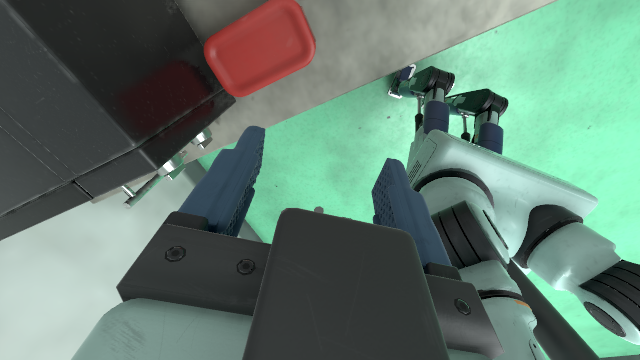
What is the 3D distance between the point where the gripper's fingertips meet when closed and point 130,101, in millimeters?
249

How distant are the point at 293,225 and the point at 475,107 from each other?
98.2 centimetres

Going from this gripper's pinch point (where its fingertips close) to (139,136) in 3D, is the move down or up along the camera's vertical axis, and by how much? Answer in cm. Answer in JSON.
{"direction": "up", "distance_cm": 3.5}

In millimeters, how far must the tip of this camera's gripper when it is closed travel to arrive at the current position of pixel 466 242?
285

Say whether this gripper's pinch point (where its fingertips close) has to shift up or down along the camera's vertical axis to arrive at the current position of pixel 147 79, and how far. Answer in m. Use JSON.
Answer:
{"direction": "up", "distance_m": 0.110}

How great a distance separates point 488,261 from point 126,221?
4.119ft

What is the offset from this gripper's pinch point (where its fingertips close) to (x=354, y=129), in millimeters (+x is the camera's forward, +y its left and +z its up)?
(1206, -183, 259)

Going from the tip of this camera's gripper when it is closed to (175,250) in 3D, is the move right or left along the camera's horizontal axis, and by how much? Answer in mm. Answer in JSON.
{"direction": "left", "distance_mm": 38}

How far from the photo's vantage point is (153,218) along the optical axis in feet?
3.846

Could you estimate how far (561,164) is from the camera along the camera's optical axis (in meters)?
1.384

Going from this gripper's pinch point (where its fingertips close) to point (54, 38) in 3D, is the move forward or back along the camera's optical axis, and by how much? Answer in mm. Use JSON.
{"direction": "forward", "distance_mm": 68}

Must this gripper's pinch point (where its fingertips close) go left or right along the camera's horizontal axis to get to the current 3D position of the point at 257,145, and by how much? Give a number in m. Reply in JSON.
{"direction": "left", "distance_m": 0.034}

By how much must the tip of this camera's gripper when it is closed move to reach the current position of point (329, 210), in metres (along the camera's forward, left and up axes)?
(1.535, -0.062, -0.213)

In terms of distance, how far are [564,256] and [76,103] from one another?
0.761m

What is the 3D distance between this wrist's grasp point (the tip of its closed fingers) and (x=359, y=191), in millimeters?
1453

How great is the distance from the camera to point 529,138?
4.323ft

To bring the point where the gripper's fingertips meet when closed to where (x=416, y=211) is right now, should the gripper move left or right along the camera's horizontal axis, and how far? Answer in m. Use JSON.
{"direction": "right", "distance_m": 0.043}

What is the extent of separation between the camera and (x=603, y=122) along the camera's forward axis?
1.245 metres

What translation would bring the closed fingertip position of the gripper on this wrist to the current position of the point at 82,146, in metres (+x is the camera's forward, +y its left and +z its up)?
(0.112, 0.252, 0.024)

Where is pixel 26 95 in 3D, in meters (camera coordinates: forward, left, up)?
(0.242, 0.278, 0.080)
